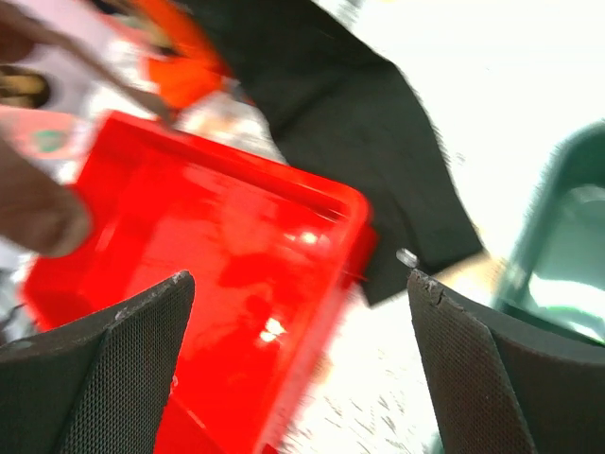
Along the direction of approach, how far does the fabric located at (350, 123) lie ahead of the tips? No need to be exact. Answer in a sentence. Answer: The approach depth from the fingertips to the fabric located at (350, 123) is about 25cm.
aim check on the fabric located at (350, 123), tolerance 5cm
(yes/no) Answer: No.
